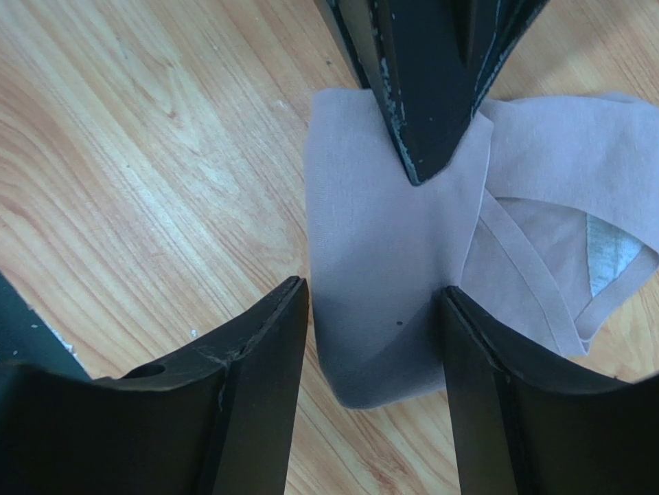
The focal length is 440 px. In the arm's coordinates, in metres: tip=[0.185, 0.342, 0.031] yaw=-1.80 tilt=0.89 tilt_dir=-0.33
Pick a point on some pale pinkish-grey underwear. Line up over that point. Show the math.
Pale pinkish-grey underwear: pixel (396, 248)
Going straight down, the gripper lands at: (373, 296)
Error right in the image ≈ 0.005 m
Error up in the image ≈ 0.017 m
Image right, in the arm's axes = (cos(yaw), sin(yaw)) = (cos(-1.80), sin(-1.80)) = (-0.227, -0.974)
Image up, in the arm's axes = (-sin(yaw), cos(yaw)) = (0.974, -0.227)
Move = error right · image right + error up · image up = 0.005 · (-0.227, -0.974) + 0.017 · (0.974, -0.227) = (0.015, -0.009) m
New position = tip + move = (0.185, 0.342) + (0.015, -0.009) = (0.200, 0.333) m
Length of the move = √(0.015² + (-0.009)²) = 0.017 m
Lined up to begin with (within 0.02 m)? 0.017 < 0.02, so yes
